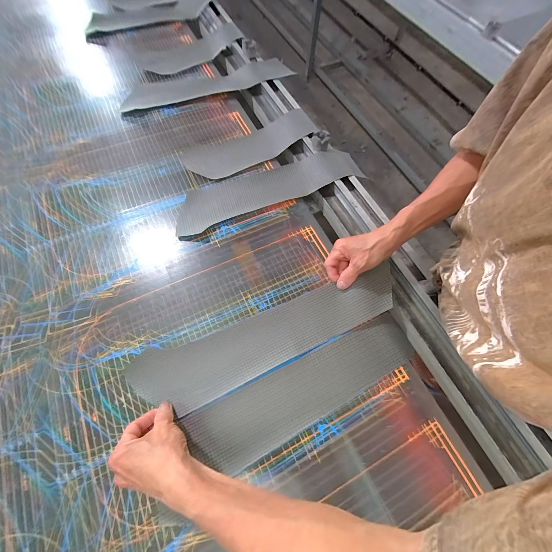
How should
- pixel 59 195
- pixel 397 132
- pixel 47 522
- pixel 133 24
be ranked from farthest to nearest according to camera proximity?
pixel 397 132 → pixel 133 24 → pixel 59 195 → pixel 47 522

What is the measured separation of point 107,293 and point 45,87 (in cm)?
66.5

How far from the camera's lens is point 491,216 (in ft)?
0.800

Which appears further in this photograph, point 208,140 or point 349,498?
point 208,140

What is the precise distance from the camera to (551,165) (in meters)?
0.185

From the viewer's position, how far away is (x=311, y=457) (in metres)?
0.352

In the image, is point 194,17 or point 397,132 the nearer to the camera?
point 194,17

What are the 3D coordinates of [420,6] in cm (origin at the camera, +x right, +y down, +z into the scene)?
(49.5, -92.1, 81.7)

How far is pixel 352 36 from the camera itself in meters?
1.802

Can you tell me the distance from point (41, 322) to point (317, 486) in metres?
0.511

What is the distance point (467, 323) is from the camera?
12.25 inches

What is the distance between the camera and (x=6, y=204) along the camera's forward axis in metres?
0.492

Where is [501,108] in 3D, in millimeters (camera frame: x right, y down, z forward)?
(277, -206, 293)

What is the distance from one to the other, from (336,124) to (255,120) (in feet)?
4.064

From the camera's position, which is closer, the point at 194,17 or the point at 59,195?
the point at 59,195

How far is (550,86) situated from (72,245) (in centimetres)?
68.8

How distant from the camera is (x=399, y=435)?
36.6 cm

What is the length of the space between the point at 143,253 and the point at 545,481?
1.868ft

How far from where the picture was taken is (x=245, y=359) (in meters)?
0.397

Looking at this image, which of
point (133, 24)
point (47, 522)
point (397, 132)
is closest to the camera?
point (47, 522)

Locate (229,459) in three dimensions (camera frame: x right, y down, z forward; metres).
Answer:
(-0.066, 0.263, 0.342)

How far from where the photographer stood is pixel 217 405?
0.370m

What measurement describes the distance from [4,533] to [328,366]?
0.477 meters
